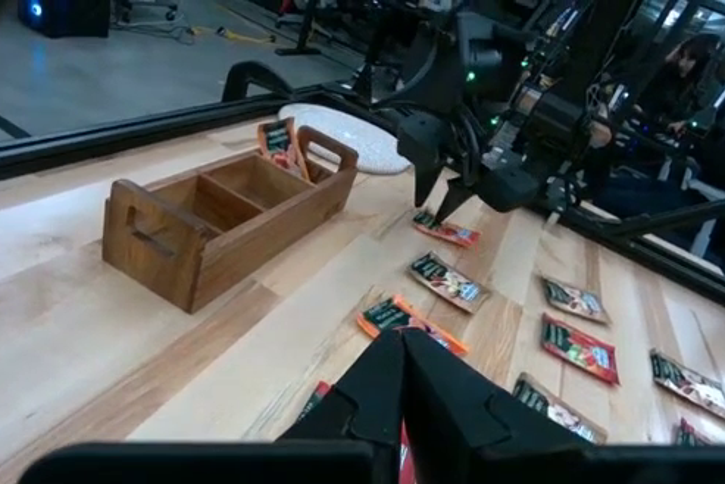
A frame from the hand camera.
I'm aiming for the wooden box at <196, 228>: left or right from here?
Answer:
Left.
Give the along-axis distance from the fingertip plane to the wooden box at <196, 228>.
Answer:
175 mm.
